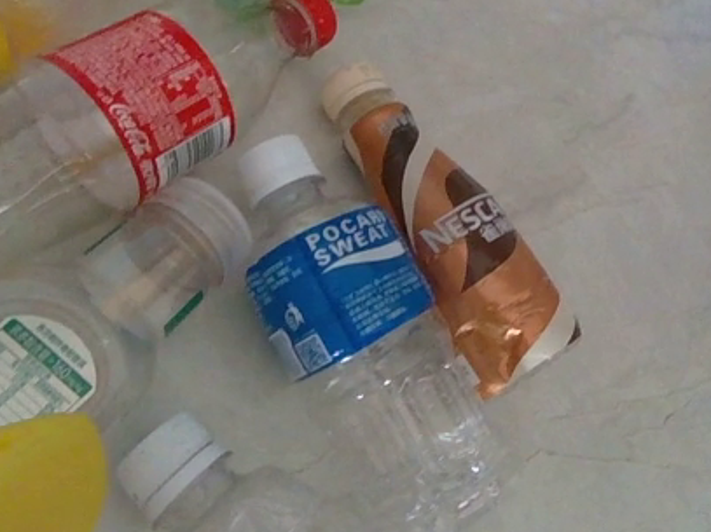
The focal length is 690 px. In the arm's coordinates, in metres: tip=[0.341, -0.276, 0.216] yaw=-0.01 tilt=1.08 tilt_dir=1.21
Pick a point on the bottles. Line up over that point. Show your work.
Bottles: at (331, 295)
Spot straight below the gripper: (160, 526)
Error right in the image ≈ 0.036 m
Error up in the image ≈ 0.072 m
Image right, in the arm's axes = (cos(yaw), sin(yaw)) = (cos(-0.01), sin(-0.01)) = (1.000, -0.010)
Image up, in the arm's axes = (-sin(yaw), cos(yaw)) = (0.010, 1.000)
Move = error right · image right + error up · image up = 0.036 · (1.000, -0.010) + 0.072 · (0.010, 1.000) = (0.037, 0.072) m
Goal = tip + move = (0.341, -0.276) + (0.037, 0.072) = (0.378, -0.204) m
Length of the move = √(0.037² + 0.072²) = 0.081 m
Lined up already (within 0.02 m)? 0.081 ≥ 0.02, so no
